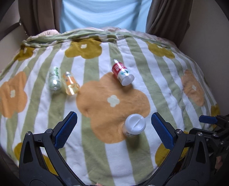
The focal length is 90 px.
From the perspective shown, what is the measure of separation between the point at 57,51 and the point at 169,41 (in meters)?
1.224

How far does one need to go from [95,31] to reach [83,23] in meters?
0.449

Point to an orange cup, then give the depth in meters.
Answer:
(71,83), 0.326 meters

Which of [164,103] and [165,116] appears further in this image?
[164,103]

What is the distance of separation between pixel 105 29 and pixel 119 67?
61.7 cm

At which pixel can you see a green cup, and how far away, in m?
[55,80], 0.315 m

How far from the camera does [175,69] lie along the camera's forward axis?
490 millimetres

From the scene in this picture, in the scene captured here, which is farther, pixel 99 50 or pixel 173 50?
pixel 173 50

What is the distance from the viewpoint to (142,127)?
222mm

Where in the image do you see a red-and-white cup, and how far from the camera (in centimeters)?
(123, 74), 36.6 centimeters

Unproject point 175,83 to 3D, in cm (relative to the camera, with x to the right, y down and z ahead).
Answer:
(37.3, -3.1, 44.7)

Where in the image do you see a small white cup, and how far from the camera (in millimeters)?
(134, 126), 229 millimeters

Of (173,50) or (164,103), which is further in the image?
(173,50)

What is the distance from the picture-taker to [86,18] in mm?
766

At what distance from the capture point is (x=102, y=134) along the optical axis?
275mm

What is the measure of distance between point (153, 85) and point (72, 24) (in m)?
1.117

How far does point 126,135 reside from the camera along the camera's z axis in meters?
0.272

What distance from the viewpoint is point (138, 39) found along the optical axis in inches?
24.65

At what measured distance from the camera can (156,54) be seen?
1.774ft

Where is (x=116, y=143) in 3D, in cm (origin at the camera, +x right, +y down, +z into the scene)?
(0.6, 19.2, 26.0)

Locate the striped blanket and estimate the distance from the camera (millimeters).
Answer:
(164, 85), 434 millimeters

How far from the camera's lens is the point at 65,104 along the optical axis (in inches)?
12.50
